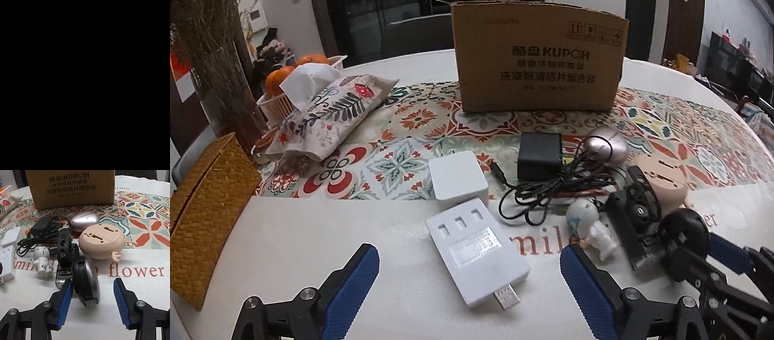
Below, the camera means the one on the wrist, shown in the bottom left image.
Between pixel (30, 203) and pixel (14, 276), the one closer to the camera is pixel (14, 276).
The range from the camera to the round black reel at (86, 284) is 0.107 meters.
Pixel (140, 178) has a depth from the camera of 0.510 meters.
